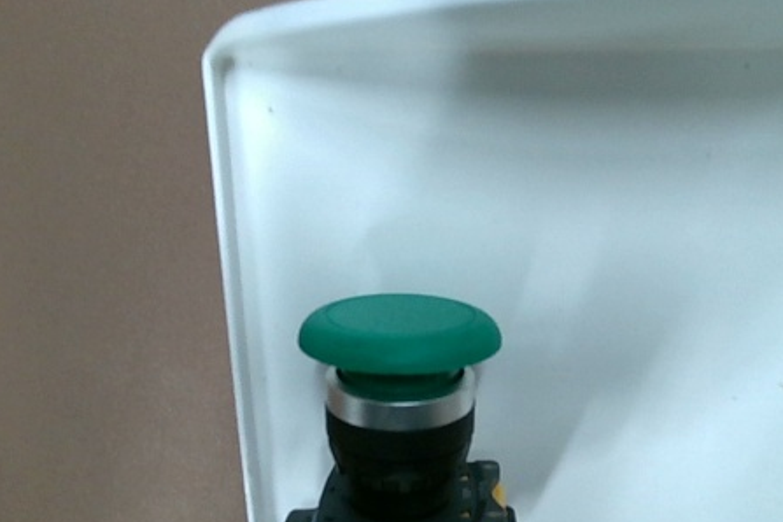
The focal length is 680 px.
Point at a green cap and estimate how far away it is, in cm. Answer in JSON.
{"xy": [375, 333], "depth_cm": 12.3}
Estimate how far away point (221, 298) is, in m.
0.241
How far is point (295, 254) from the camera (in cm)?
20.6
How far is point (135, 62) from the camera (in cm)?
22.1
